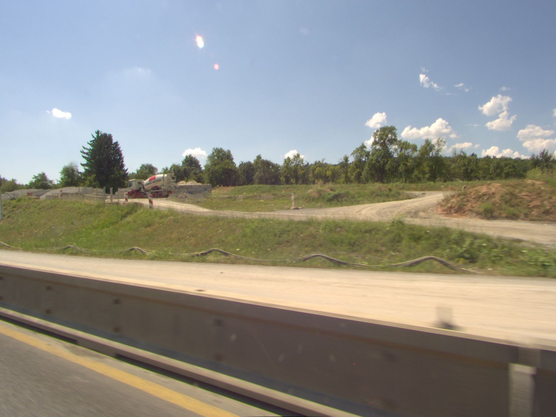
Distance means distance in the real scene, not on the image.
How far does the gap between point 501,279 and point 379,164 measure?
70916 mm

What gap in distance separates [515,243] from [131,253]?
49.6 feet

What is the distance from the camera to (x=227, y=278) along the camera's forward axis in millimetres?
8714

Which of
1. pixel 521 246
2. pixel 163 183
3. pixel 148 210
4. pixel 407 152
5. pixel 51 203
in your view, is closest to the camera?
pixel 521 246

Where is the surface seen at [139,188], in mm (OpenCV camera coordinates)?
(-23141, -3163, 57362)

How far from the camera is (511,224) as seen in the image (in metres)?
16.7

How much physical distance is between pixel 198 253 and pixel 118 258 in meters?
3.74

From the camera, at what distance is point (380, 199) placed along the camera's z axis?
3129cm

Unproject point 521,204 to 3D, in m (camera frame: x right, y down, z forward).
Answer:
(12.78, -0.17, 17.74)

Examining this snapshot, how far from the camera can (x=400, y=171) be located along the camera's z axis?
73523mm

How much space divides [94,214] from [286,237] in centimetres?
1865

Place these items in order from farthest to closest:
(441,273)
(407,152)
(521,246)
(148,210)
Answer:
(407,152) → (148,210) → (521,246) → (441,273)

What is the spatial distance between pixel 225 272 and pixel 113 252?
25.9 feet

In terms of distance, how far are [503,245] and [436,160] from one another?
62.0 metres

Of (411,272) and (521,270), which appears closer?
(411,272)

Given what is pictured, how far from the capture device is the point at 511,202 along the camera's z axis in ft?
59.0

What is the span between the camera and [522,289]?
24.0ft

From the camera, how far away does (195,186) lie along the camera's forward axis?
224ft

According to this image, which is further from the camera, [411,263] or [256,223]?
[256,223]

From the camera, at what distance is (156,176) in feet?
182

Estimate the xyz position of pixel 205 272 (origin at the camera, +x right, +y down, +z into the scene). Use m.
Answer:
(-2.08, 1.75, 9.75)

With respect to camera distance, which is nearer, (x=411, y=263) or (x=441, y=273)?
(x=441, y=273)

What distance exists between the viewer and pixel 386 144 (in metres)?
78.6
